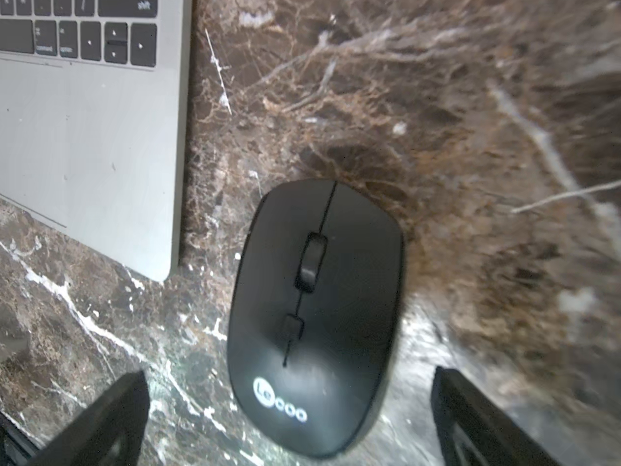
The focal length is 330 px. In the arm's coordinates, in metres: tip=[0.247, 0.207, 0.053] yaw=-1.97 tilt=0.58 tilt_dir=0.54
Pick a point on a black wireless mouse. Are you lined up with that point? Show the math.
Black wireless mouse: pixel (315, 316)
Spot straight below the gripper: (309, 366)
Offset right in the image ≈ 0.001 m
Offset up in the image ≈ 0.016 m
Image right, in the arm's axes = (cos(yaw), sin(yaw)) = (cos(-1.97), sin(-1.97)) = (-0.389, -0.921)
Image up, in the arm's axes = (-sin(yaw), cos(yaw)) = (0.921, -0.389)
Move = offset right × image right + offset up × image up = 0.001 × (-0.389, -0.921) + 0.016 × (0.921, -0.389) = (0.014, -0.007) m
Target = tip + move = (0.247, 0.207) + (0.014, -0.007) = (0.261, 0.200) m
Length of the move = √(0.014² + (-0.007)²) = 0.016 m
Lined up (within 0.02 m)? 0.016 < 0.02, so yes
